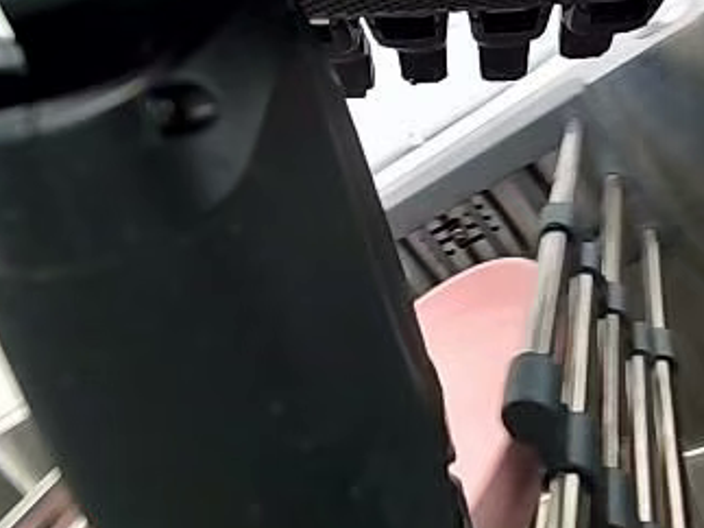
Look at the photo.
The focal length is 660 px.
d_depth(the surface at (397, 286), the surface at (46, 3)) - 2.4 cm
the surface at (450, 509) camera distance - 7.6 cm
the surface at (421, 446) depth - 7.1 cm
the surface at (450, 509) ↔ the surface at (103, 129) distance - 5.4 cm
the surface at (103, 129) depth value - 5.0 cm
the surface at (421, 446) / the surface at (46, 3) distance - 5.3 cm
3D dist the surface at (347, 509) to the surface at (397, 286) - 2.3 cm
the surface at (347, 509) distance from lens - 6.5 cm
